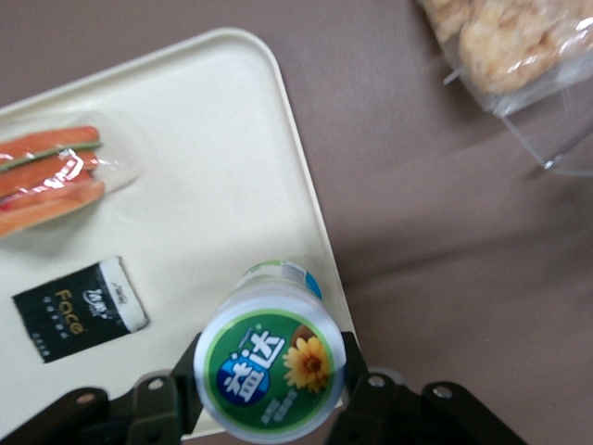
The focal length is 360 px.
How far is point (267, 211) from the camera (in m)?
0.248
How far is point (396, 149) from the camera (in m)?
0.235
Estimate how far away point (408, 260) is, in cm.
24.4
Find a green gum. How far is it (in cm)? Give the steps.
Position in the image: (271, 374)
Opposite edges: (225, 427), (320, 300)
Apparent size = √((320 − 225)² + (427 − 300)²) = 159 px
Actual size ≈ 5.5 cm
Distance = focal length × actual size ÷ apparent size = 360 × 5.5 ÷ 159 = 12.5 cm
